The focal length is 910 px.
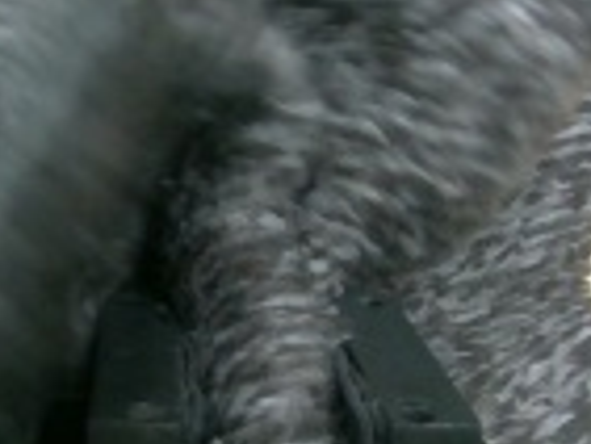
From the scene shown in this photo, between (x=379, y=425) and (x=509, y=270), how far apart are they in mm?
64

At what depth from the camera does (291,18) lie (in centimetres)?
10.1

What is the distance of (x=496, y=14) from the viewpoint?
102mm

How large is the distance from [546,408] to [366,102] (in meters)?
0.051

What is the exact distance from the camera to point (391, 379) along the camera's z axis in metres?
0.083

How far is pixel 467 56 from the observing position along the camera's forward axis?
104 mm

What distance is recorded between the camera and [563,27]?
0.104 metres

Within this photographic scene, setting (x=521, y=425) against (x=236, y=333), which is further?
(x=521, y=425)

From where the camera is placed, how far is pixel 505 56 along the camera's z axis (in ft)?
0.343

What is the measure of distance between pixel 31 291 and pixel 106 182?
0.015 m

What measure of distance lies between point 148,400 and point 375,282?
0.041 metres

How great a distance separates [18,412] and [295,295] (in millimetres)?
36

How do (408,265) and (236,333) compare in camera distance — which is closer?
(236,333)

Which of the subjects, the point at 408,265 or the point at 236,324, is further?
the point at 408,265

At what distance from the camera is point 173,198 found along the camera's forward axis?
0.107 meters

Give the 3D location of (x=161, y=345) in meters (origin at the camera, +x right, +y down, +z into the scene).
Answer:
(-0.013, 0.012, 0.089)

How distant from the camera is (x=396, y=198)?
4.29 inches

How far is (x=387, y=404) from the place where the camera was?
78 mm

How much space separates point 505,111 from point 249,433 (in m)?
0.049

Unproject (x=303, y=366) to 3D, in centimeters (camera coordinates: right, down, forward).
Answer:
(0.1, 1.4, 8.8)

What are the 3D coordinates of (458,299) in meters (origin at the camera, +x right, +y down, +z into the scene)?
(0.022, 0.011, 0.130)
